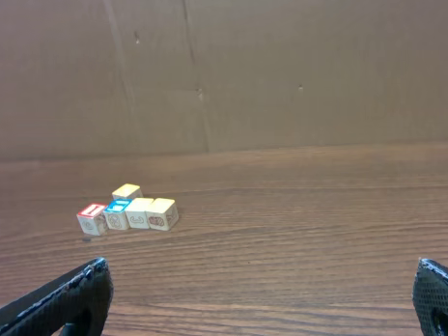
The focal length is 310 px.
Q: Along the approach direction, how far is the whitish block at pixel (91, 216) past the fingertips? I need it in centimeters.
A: 27.2 centimeters
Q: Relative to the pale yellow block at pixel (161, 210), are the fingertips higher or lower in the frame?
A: Lower
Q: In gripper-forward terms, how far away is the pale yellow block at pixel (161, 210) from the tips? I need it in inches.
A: 10.8 inches
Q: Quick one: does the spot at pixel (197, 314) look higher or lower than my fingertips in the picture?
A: Lower
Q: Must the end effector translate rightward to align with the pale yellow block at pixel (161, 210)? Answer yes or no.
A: No
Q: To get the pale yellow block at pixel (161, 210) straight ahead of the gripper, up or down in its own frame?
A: Down
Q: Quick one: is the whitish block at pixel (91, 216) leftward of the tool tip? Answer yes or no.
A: Yes
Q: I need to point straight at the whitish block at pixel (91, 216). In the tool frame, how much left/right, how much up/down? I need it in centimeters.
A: Left: 22.7 centimeters, down: 16.8 centimeters
